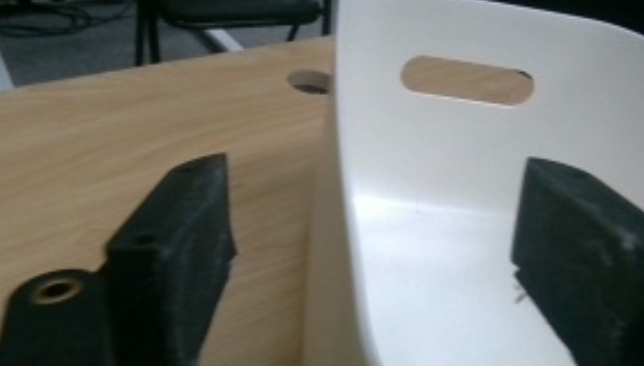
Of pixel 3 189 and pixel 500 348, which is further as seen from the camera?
pixel 3 189

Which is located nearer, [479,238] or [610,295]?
[610,295]

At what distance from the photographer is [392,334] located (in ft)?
0.861

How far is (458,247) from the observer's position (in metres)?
0.317

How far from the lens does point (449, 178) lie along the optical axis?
1.090 feet

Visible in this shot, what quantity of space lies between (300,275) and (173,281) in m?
0.227

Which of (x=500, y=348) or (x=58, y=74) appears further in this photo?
(x=58, y=74)

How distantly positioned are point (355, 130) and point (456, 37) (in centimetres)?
8.0

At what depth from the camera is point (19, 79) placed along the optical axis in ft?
4.953

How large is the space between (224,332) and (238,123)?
0.199m

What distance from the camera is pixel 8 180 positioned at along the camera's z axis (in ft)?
1.067

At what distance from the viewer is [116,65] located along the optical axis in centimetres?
164.2

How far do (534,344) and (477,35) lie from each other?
0.568 ft

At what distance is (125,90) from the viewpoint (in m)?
0.428

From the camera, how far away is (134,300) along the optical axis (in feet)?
0.242

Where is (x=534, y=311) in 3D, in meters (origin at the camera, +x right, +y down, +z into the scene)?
(0.122, 0.074, 0.284)

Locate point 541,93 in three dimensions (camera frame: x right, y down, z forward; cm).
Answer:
(13.3, -5.4, 30.0)

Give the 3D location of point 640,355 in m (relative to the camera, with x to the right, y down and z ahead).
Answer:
(0.048, 0.026, 0.075)

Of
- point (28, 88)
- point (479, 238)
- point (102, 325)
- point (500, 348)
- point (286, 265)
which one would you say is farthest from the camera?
point (28, 88)

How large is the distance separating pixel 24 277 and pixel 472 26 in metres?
0.283

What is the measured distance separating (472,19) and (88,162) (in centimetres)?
27.0

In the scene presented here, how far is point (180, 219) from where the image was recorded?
80 mm

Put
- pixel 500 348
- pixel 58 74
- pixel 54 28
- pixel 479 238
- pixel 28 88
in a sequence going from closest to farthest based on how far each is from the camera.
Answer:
1. pixel 500 348
2. pixel 479 238
3. pixel 28 88
4. pixel 58 74
5. pixel 54 28
